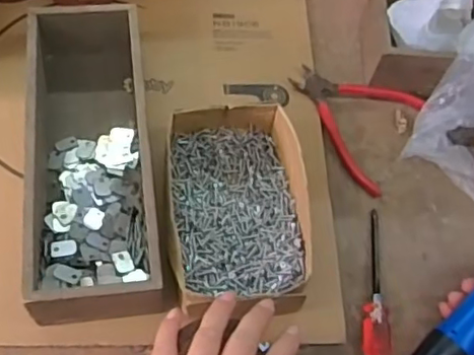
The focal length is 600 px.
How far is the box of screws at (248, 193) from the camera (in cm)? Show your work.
Opposite edges: (241, 105), (242, 300)
True size across the line of sight ≈ 16.3 cm
Size in the image = sqrt((242 - 241)^2 + (300 - 105)^2) = 195 px
Distance = focal length * true size / size in the image = 600 * 16.3 / 195 = 50.2 cm
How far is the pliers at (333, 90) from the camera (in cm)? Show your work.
Opposite edges: (303, 67), (379, 197)
True size across the line of sight ≈ 14.9 cm
Size in the image = sqrt((379 - 303)^2 + (197 - 67)^2) = 151 px
Distance = focal length * true size / size in the image = 600 * 14.9 / 151 = 59.2 cm
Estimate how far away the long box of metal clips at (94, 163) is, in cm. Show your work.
Opposite edges: (94, 6), (94, 317)
True size across the line of sight ≈ 27.1 cm
Size in the image = 317 - 6 = 311 px
Distance = focal length * true size / size in the image = 600 * 27.1 / 311 = 52.3 cm
